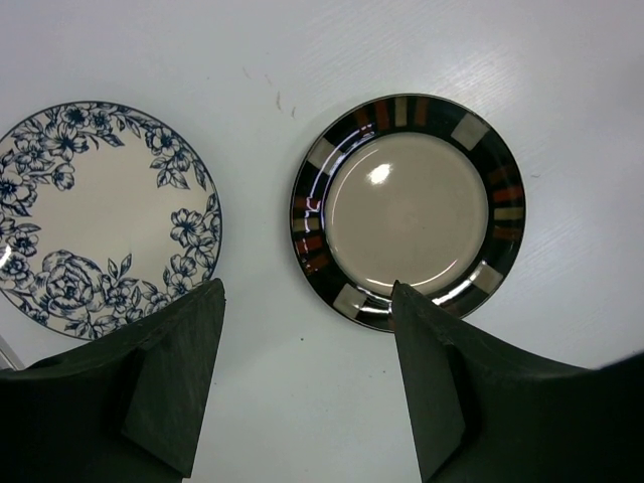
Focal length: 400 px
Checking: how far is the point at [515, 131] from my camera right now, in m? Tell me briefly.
In this image, the depth of the point at [515, 131] is roughly 0.387 m.
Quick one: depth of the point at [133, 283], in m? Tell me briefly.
The z-distance from the camera to the point at [133, 283] is 0.374 m.
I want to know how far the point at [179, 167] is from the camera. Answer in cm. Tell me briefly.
The camera sees the point at [179, 167] at a depth of 36.1 cm.
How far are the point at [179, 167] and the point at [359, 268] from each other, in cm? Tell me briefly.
distance from the point at [179, 167] to the point at [359, 268] is roughly 19.3 cm
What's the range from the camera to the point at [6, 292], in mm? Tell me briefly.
The camera is separated from the point at [6, 292] by 360 mm.
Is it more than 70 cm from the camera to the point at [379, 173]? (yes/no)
No.
